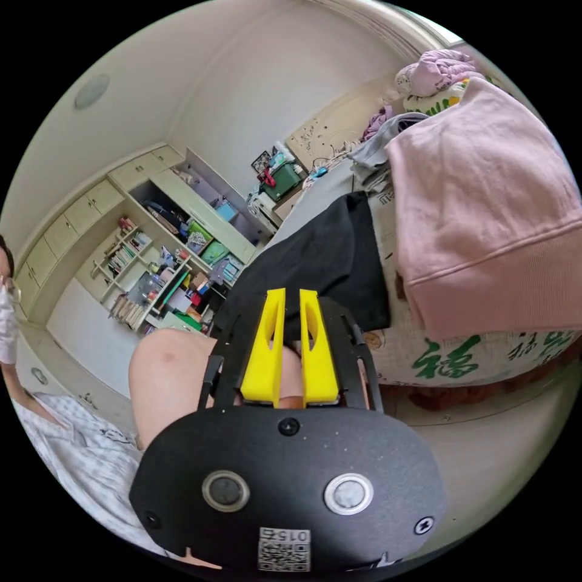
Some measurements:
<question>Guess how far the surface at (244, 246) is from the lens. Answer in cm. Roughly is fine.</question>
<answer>291 centimeters</answer>
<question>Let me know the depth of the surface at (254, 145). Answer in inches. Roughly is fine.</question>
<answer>77 inches</answer>
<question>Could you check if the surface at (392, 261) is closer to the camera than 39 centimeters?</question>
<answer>yes</answer>
